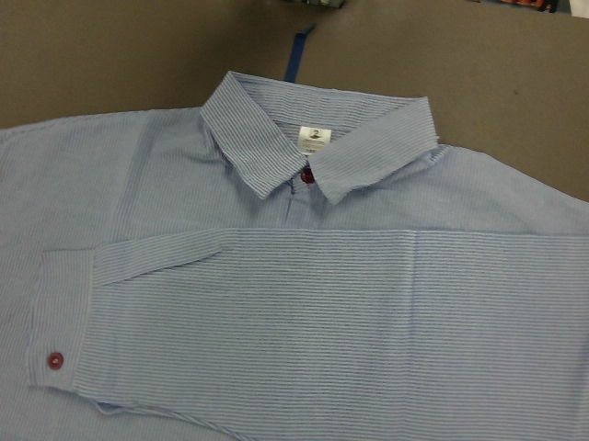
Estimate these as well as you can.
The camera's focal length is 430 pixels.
What's the range from the camera to the shirt @ (x=213, y=282)? -> About 12.9 inches.
The white label less wide than 2 inches? -> Yep.
